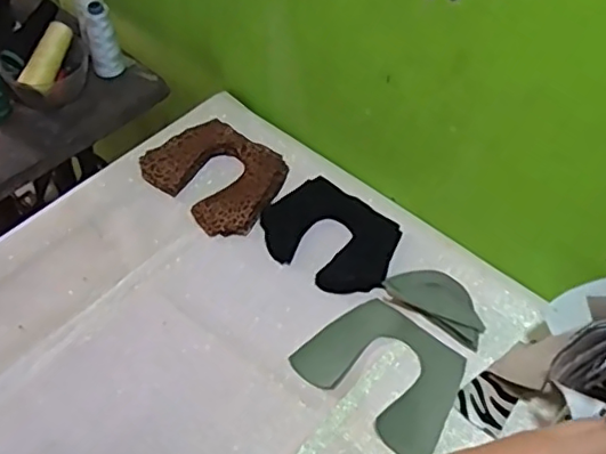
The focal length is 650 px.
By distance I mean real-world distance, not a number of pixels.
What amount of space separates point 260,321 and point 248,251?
0.303ft

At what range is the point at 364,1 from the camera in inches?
25.43

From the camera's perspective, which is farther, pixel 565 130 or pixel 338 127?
pixel 338 127

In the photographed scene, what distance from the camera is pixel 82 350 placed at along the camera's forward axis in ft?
2.226

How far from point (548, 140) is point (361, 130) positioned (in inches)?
8.91

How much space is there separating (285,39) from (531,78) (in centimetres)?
29.3

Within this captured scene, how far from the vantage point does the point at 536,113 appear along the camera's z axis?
613 mm

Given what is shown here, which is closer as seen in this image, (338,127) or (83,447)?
(83,447)

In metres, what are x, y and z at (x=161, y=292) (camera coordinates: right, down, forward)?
(-0.161, 0.074, 0.727)

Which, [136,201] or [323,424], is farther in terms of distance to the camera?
[136,201]

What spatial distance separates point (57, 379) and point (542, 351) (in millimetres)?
478

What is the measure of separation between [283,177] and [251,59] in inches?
6.47

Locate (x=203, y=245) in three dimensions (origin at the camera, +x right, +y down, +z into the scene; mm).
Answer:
(-119, 22, 766)

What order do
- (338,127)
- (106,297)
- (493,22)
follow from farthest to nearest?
(338,127) > (106,297) > (493,22)

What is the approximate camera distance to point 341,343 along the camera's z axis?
689mm

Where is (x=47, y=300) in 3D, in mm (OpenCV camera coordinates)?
(-285, 81, 709)

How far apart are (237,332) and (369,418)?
164mm

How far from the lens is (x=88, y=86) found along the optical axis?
3.003 feet

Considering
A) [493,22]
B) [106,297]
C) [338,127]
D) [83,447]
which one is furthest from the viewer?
[338,127]

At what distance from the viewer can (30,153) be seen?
841mm

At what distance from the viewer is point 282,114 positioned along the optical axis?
2.811 ft

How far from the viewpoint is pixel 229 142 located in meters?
0.837

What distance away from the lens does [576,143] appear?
60.8 cm
